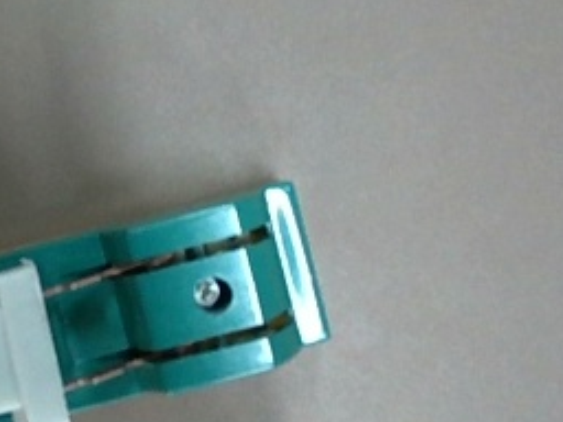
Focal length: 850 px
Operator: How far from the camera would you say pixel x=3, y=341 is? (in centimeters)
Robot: 18.3 centimeters
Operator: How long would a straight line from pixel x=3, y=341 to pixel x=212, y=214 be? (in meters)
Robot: 0.056 meters
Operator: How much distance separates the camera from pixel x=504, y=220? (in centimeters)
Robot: 26.0 centimeters
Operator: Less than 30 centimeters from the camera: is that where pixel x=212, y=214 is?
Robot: yes
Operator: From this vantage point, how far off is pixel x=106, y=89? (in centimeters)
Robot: 23.9 centimeters
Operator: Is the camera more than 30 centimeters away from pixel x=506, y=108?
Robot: no
